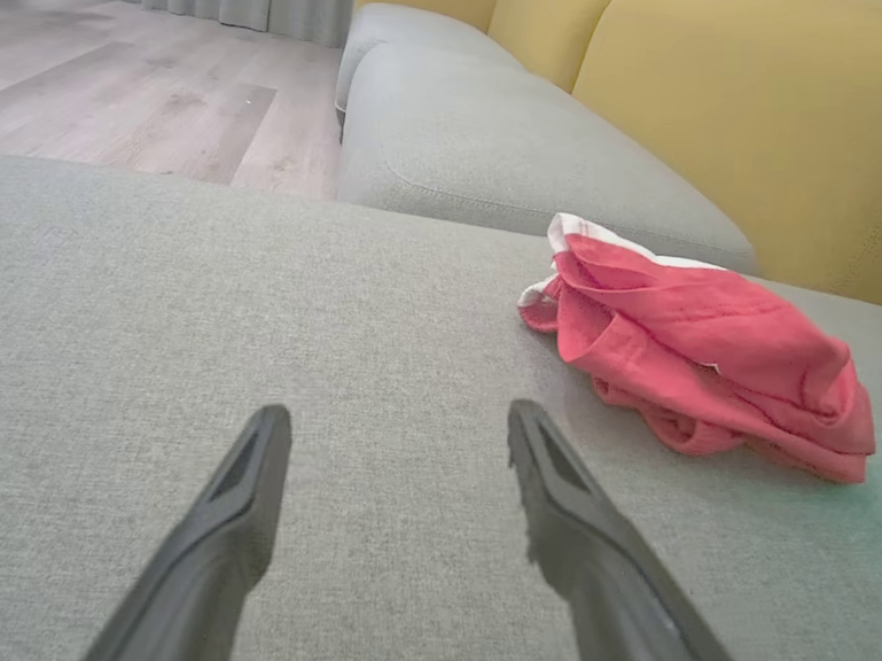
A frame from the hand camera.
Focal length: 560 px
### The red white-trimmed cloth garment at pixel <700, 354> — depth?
Maybe 252mm.

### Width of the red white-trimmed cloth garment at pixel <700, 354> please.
About 88mm across.

